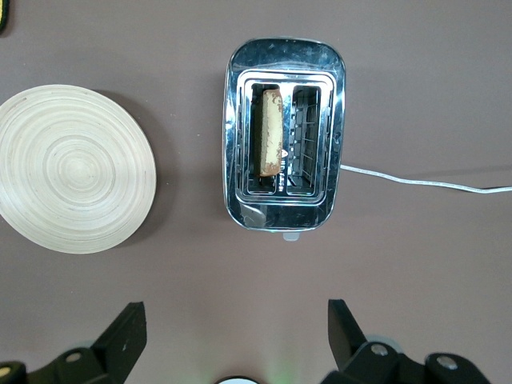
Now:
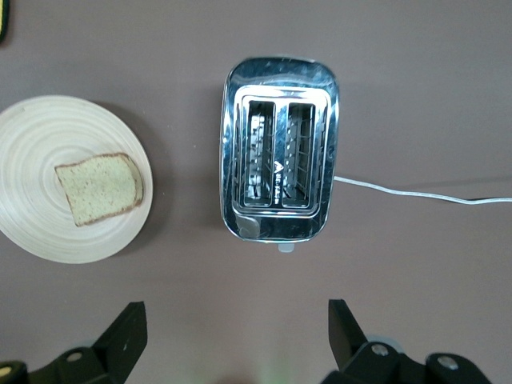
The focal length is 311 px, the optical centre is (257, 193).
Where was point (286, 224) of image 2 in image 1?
[290, 212]
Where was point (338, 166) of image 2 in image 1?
[345, 154]
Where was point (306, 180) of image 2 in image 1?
[312, 167]
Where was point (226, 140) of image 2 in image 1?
[228, 126]
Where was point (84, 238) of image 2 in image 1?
[88, 229]
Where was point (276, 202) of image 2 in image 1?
[280, 189]
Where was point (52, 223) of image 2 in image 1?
[56, 214]
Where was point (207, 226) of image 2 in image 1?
[212, 216]
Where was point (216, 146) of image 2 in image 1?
[219, 134]
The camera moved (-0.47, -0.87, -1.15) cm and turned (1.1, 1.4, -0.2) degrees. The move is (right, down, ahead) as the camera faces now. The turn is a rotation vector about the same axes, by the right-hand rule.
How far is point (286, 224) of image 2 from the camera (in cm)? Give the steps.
Same point in image 1: (290, 212)
Lens distortion: small
Without the rotation = (290, 212) rotated by (-1.1, -1.4, 0.2) degrees = (282, 218)
Shift in y = 218 - 224 = -6 px, too small to triangulate
Depth ≈ 42.6 cm
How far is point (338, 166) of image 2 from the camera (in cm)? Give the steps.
Same point in image 1: (345, 154)
Lens distortion: small
Without the rotation = (345, 154) rotated by (-1.1, -1.4, 0.2) degrees = (337, 161)
Shift in y = 161 - 166 = -5 px, too small to triangulate
Depth ≈ 59.4 cm
